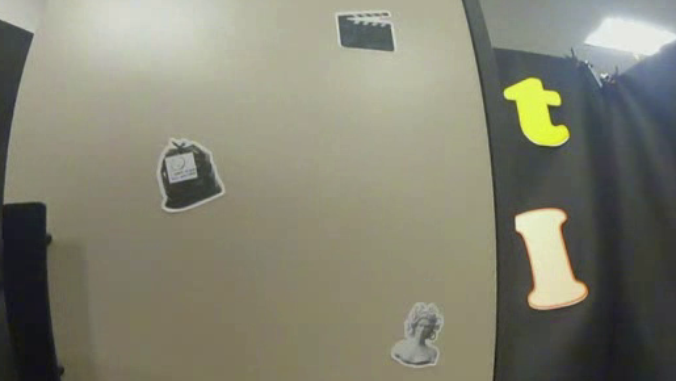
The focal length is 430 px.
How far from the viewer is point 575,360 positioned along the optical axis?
0.813 meters

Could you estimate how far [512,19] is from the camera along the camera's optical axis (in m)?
1.364

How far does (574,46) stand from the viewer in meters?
1.308

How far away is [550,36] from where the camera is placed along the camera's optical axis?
132.8 centimetres

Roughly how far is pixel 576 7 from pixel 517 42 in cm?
53.1

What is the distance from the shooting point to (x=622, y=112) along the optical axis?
3.460ft

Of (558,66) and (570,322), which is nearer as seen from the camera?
(570,322)

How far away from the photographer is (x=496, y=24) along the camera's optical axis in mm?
1343

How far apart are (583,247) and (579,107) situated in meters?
0.538

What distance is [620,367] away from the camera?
76.8 centimetres

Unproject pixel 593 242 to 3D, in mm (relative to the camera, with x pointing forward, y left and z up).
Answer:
(955, -675, -125)

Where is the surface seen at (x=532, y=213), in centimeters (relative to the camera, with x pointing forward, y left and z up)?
(100.4, -50.0, -5.1)

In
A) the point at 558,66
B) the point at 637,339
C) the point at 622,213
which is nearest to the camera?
the point at 637,339

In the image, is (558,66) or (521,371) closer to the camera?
(521,371)

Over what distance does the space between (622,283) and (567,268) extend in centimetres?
16.3

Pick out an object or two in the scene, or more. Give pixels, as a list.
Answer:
- handle (30, 302)

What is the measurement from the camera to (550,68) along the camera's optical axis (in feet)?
4.071

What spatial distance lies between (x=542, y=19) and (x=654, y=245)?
1054 mm
